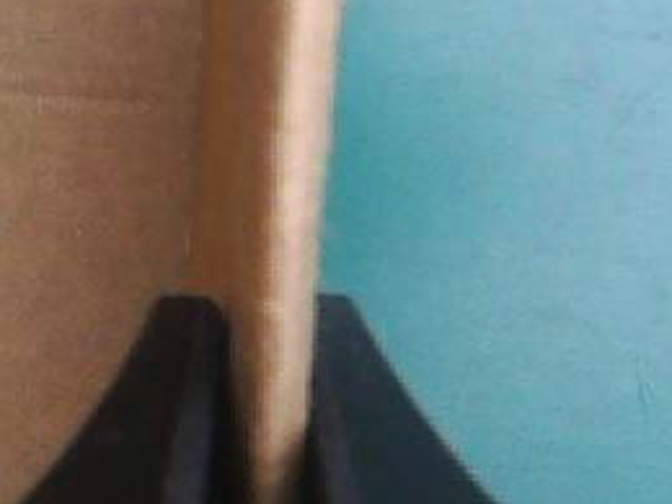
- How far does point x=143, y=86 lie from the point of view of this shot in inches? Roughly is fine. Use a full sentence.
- By my estimate, point x=143, y=86 is 7 in from the camera.
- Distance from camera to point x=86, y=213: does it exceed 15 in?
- no
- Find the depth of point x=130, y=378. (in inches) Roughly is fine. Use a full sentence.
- Point x=130, y=378 is at a depth of 4 in.
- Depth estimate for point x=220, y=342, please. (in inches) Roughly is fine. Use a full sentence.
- From where the picture was taken, point x=220, y=342 is about 4 in away.
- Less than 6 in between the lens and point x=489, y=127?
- no
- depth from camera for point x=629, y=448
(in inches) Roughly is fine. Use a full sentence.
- Point x=629, y=448 appears at a camera distance of 8 in.
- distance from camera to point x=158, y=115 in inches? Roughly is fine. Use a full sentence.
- The distance between the lens and point x=158, y=115 is 7 in.
